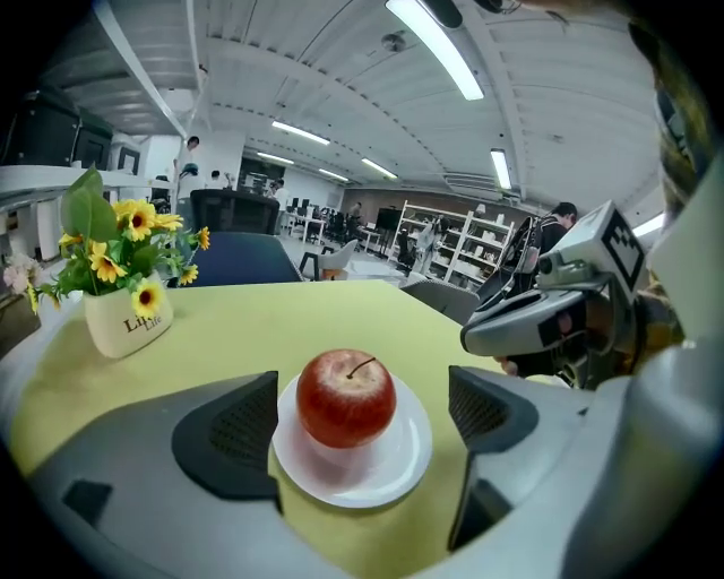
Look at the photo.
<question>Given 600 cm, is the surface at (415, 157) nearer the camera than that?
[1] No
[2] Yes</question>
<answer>[2] Yes</answer>
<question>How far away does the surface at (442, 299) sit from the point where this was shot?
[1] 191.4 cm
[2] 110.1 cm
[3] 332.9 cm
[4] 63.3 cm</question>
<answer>[4] 63.3 cm</answer>
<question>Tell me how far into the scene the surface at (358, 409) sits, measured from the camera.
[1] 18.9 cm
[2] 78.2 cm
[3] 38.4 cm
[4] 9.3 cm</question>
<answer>[4] 9.3 cm</answer>
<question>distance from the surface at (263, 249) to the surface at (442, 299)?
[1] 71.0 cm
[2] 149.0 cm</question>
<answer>[1] 71.0 cm</answer>
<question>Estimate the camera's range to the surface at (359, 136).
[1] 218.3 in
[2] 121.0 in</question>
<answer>[2] 121.0 in</answer>
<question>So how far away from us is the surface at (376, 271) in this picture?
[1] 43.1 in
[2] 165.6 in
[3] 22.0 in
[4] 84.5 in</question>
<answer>[4] 84.5 in</answer>
